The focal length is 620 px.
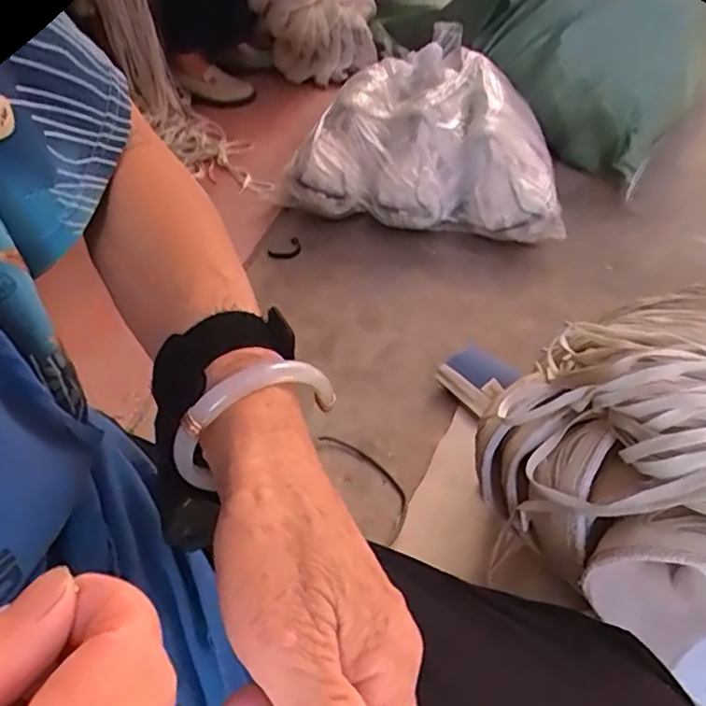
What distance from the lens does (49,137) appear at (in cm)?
26.0

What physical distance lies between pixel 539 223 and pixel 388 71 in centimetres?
44.5

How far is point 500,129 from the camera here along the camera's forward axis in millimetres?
1199

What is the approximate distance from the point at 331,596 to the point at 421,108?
3.563ft

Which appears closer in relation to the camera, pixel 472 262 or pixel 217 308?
pixel 217 308

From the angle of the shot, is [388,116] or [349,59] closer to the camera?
[388,116]

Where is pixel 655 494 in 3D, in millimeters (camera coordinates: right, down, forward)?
(180, 84, 370)

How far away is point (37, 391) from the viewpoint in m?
0.25

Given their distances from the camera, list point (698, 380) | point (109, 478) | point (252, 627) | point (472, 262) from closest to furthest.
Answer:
point (252, 627) → point (109, 478) → point (698, 380) → point (472, 262)

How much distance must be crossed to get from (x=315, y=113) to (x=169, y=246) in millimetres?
1474

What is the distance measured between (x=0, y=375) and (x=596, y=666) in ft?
0.95

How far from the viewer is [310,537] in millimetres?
195

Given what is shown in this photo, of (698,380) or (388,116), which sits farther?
(388,116)

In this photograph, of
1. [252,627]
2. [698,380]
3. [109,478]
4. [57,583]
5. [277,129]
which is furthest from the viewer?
[277,129]

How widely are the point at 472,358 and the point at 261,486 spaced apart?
2.184ft

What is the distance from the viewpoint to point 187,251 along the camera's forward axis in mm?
276

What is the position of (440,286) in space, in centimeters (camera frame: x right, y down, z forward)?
(14.8, -11.3, 105.4)

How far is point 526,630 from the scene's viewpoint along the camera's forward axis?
0.980ft

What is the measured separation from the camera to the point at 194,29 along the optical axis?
1.53m

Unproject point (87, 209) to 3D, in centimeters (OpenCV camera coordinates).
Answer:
(-11.9, -6.4, 27.8)

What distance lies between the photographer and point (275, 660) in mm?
173

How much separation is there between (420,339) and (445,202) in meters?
0.30

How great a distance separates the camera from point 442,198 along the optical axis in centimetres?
112.4
